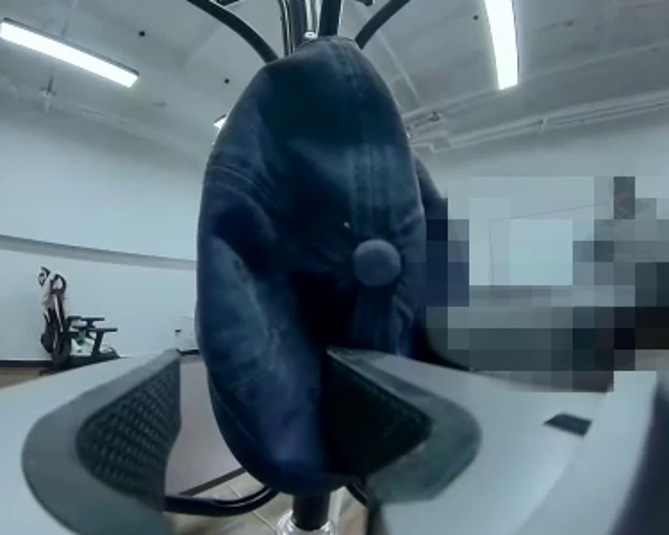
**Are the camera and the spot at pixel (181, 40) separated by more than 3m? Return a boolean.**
false

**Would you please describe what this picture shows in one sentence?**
A dark blue cap hangs from a stand between the two jaws of a gripper, in a white-walled room with strip lights on the ceiling and an office chair in the background.

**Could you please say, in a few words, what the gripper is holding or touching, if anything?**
A dark blue cap, between its jaws

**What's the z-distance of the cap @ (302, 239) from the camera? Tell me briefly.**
The camera is 0.10m from the cap @ (302, 239).

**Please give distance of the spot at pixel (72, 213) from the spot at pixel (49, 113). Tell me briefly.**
roughly 1.23m

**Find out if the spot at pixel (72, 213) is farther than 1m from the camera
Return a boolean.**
true

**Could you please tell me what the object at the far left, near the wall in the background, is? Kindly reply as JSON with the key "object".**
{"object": "office chair"}

